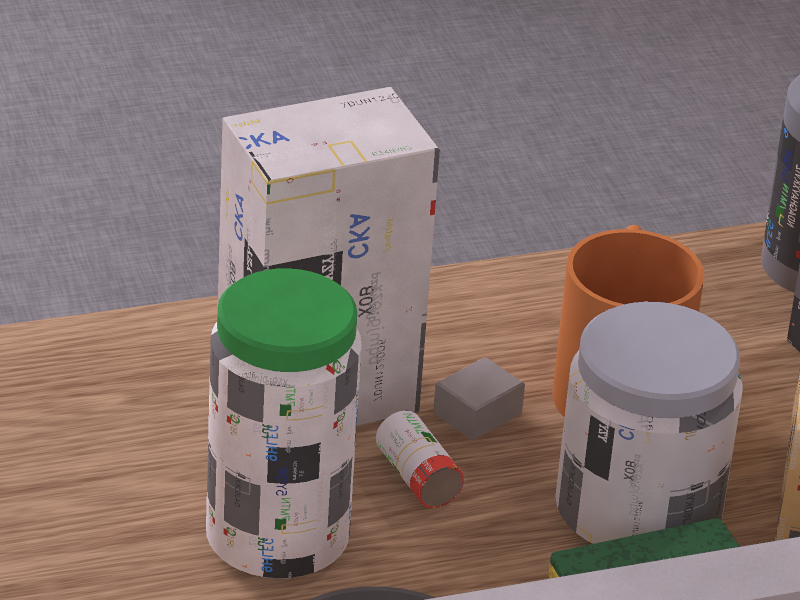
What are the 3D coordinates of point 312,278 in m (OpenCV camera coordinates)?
(-0.042, -0.010, 1.416)

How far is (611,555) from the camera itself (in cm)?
144.3

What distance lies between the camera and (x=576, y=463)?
4.820 ft

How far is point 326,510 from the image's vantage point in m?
1.435

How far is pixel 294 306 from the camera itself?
4.582ft

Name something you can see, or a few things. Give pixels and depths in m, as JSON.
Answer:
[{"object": "jar", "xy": [648, 422], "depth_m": 1.431}, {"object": "box", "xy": [340, 221], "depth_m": 1.472}]

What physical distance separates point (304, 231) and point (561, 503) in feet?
0.625

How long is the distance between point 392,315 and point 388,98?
11.2cm

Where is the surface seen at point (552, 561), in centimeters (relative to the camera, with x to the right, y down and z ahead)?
(7.4, 12.7, 144.1)

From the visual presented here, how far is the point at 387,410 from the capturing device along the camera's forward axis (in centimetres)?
156.0

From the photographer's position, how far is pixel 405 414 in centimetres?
152.7

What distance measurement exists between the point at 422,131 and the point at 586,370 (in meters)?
0.148

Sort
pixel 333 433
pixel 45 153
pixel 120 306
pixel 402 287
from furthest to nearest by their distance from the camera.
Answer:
pixel 45 153 → pixel 120 306 → pixel 402 287 → pixel 333 433

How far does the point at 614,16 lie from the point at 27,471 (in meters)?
1.706

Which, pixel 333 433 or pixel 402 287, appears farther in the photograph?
pixel 402 287

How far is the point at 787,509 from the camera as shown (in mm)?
1476

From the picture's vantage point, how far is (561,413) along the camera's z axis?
157.5cm

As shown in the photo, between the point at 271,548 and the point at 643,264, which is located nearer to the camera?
the point at 271,548
